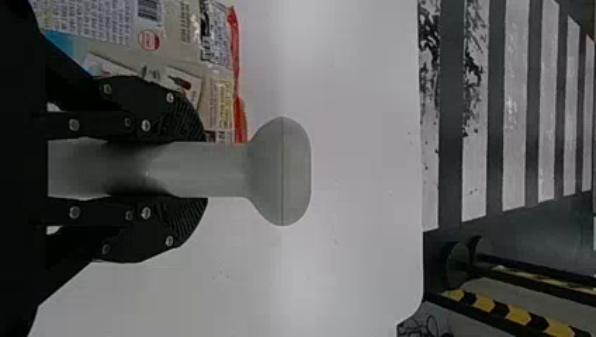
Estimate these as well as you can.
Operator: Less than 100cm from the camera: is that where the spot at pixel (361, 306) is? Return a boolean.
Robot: true
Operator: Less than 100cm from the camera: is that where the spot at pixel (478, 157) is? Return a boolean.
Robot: false
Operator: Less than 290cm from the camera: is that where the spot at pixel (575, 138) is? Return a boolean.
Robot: false
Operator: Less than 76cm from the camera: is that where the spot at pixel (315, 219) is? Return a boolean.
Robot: true
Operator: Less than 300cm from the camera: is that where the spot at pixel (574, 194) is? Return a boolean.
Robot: false
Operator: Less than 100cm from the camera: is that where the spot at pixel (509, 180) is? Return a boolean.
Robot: false
